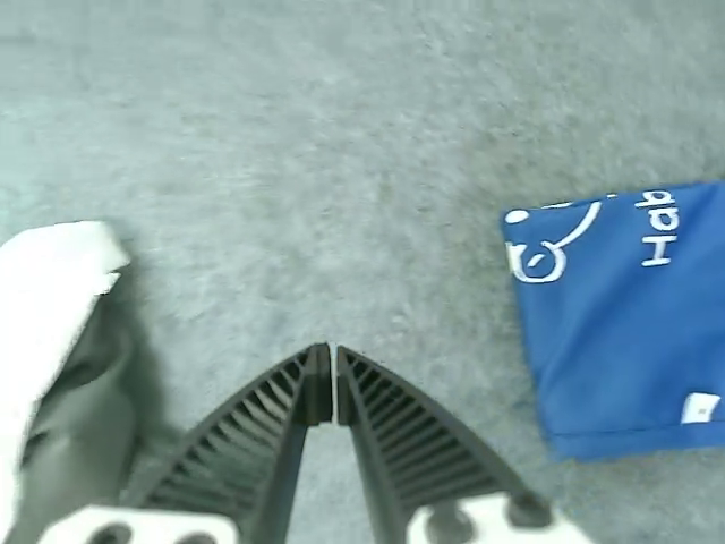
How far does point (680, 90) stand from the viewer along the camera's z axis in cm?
31.2

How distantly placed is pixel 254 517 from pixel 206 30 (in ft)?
1.180

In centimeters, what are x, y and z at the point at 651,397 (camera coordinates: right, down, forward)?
(15.2, 6.6, 26.3)

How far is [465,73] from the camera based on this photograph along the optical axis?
332 millimetres

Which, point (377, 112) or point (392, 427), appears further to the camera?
point (377, 112)

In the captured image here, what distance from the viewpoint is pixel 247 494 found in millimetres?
82

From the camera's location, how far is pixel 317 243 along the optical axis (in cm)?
32.3

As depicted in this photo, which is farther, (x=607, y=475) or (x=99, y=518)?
(x=607, y=475)

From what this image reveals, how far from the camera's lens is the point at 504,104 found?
32.5 cm

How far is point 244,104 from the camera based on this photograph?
0.346m

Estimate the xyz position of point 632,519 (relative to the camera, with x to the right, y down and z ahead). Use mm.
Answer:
(152, 137, 280)

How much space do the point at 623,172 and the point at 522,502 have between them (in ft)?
0.929

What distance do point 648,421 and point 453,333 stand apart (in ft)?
0.351

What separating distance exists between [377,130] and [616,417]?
0.213m

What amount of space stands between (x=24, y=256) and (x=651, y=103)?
376 mm

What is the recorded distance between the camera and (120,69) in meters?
0.364

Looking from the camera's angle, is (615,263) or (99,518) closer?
(99,518)

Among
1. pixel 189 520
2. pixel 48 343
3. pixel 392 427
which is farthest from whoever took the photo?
pixel 48 343

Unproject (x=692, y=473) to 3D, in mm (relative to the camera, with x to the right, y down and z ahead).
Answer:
(187, 113, 282)

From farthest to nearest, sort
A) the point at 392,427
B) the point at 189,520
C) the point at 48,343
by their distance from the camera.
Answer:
the point at 48,343 > the point at 392,427 > the point at 189,520

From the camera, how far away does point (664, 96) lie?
31.2 cm

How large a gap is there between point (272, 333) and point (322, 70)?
176 millimetres

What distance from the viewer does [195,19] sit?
364 mm
